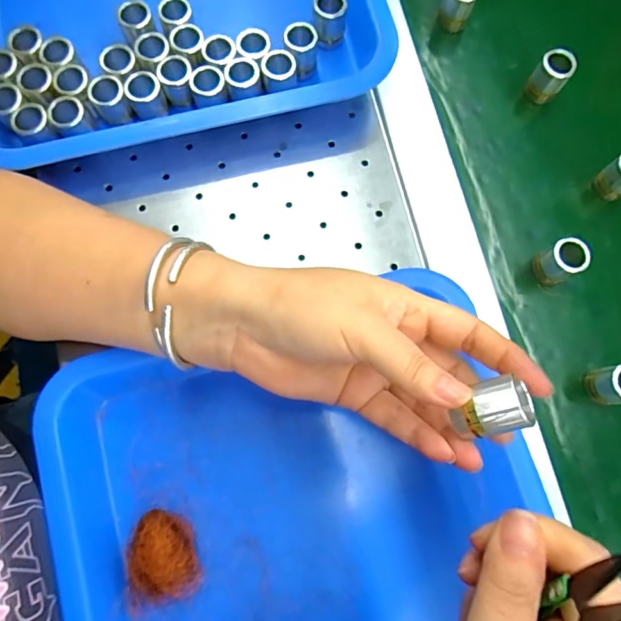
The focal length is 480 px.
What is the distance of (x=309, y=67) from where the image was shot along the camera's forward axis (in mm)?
337

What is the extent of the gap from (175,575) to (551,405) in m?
0.25

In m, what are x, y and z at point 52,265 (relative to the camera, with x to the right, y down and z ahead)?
(-0.130, -0.023, 0.240)

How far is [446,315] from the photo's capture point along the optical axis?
22.4 centimetres

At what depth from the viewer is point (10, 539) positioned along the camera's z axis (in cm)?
21.9

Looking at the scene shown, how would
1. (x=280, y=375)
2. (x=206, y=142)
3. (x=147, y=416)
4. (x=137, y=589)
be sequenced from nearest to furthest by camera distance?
1. (x=280, y=375)
2. (x=137, y=589)
3. (x=147, y=416)
4. (x=206, y=142)

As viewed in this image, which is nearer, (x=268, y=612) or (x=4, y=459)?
(x=4, y=459)

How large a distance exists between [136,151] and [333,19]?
0.16 m

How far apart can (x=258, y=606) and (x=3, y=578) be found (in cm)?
12.8

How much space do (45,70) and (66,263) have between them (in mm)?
161

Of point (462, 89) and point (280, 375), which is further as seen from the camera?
point (462, 89)

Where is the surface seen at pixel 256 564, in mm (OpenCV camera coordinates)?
(-31, 145, 271)

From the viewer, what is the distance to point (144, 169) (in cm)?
34.4

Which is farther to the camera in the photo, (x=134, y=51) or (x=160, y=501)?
(x=134, y=51)

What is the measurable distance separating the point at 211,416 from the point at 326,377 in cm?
9.5

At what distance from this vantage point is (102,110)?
0.32m

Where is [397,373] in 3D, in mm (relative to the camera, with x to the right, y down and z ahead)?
(37, 27, 204)

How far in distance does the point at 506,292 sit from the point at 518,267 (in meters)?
0.02

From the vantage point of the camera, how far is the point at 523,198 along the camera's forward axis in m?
0.34

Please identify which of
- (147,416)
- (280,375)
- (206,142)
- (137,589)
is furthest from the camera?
(206,142)

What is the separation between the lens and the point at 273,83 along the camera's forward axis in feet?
1.04

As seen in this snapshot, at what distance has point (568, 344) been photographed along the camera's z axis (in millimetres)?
318

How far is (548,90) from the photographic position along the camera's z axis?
345mm
